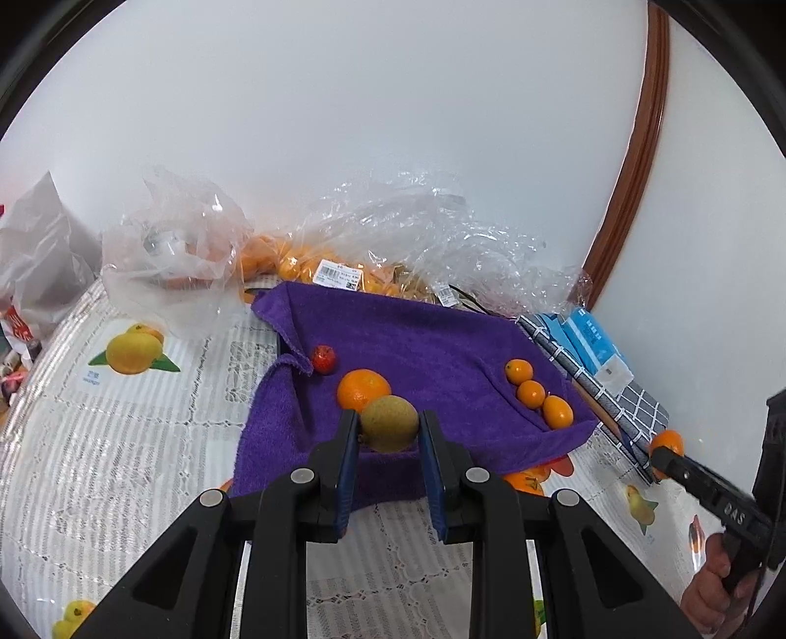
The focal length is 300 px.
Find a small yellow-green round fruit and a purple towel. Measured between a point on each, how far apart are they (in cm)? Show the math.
Small yellow-green round fruit: at (388, 420), depth: about 11.0 cm
Purple towel: at (440, 358), depth: about 33.8 cm
Offset in the image plane: about 6.1 cm
Depth offset = 33.8 - 11.0 = 22.8 cm
Total distance = sqrt(offset in the image plane^2 + depth offset^2) = sqrt(6.1^2 + 22.8^2) = 23.6 cm
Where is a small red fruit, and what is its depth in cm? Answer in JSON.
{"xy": [323, 358], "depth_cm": 24.4}
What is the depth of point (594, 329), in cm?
42.8
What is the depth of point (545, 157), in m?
0.460
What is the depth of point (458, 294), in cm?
44.4
